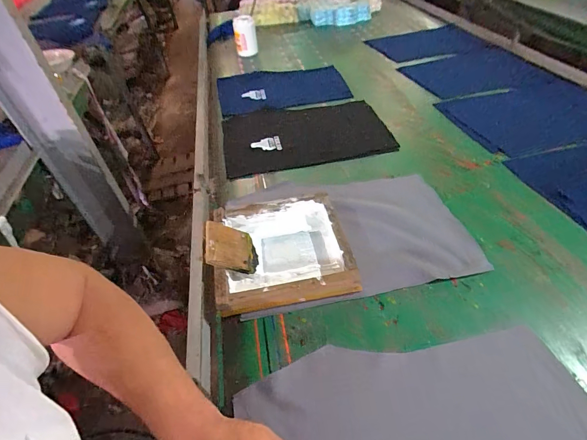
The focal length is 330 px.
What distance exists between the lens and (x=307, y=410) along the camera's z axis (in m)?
0.468

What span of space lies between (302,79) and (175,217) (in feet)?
3.750

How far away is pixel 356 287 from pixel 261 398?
0.770ft

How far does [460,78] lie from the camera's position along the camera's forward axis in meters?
1.253

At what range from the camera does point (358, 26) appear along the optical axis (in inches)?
67.64

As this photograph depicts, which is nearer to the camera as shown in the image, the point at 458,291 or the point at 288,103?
the point at 458,291

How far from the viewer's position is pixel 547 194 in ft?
2.619

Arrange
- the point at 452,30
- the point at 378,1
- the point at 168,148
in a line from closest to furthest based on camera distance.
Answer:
the point at 452,30 → the point at 378,1 → the point at 168,148

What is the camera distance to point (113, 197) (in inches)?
50.16

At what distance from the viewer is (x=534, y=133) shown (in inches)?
43.96

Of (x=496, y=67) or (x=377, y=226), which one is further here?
(x=496, y=67)

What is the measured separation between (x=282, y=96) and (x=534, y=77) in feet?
2.879

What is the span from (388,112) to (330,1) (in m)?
0.997

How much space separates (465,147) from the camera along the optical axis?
0.896 meters

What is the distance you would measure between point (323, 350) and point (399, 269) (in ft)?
0.698

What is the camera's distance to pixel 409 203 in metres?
0.732

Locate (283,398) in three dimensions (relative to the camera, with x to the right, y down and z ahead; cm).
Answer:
(-1.5, 25.5, 47.9)

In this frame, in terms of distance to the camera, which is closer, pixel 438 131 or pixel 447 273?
pixel 447 273

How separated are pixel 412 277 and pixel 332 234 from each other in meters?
0.179

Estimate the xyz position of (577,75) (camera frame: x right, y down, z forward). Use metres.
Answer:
(0.916, -0.466, 1.080)

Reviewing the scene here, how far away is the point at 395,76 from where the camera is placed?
51.98 inches

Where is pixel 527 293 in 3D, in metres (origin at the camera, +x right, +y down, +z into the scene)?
(0.401, 0.127, 0.575)

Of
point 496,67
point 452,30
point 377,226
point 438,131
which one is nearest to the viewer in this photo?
point 377,226
